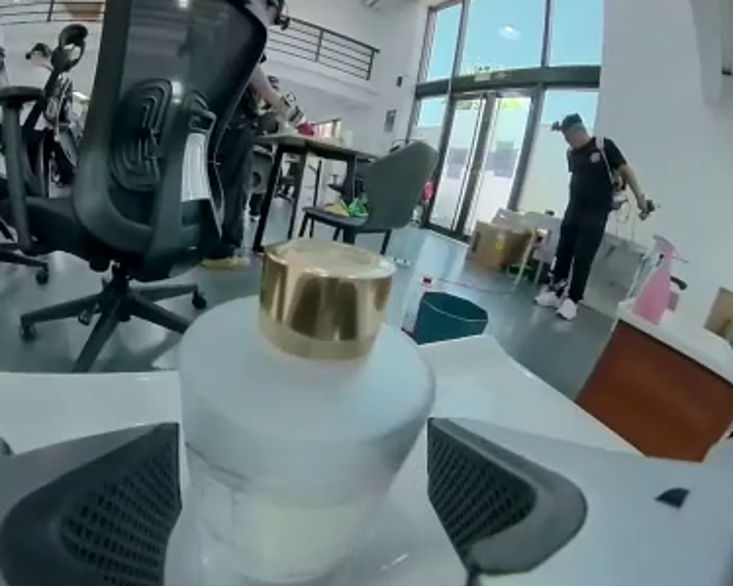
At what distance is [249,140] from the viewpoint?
1.29 m

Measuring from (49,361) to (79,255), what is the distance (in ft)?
1.34

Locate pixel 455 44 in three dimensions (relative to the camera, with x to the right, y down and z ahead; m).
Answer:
(1.560, -3.906, 3.815)

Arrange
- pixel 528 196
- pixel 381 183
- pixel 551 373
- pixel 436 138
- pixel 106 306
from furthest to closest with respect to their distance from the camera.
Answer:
pixel 436 138 → pixel 528 196 → pixel 551 373 → pixel 381 183 → pixel 106 306

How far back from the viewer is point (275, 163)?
1.60 m

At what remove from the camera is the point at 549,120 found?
3.20 m

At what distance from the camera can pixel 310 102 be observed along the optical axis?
500.1cm

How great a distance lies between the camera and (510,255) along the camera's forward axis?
320.6 cm

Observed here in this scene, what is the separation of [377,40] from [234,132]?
17.963 feet

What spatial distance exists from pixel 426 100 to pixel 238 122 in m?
4.39

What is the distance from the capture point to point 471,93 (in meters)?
3.87

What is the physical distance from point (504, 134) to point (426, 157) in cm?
344.6

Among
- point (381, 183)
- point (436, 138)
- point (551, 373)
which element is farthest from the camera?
point (436, 138)

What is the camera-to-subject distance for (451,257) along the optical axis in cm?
315.9

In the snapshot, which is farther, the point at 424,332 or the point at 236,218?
the point at 236,218

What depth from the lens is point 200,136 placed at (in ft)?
1.79

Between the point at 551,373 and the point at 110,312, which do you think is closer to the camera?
the point at 110,312

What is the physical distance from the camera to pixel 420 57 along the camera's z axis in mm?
4208

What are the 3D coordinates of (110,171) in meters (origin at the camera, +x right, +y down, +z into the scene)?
(-0.482, -0.234, 0.410)

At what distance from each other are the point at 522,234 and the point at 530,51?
259.2 centimetres

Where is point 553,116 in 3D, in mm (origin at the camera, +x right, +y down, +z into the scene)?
(2437, -2166, 3155)

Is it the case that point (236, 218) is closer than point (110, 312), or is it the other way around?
point (110, 312)

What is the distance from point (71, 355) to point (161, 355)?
26.7 cm
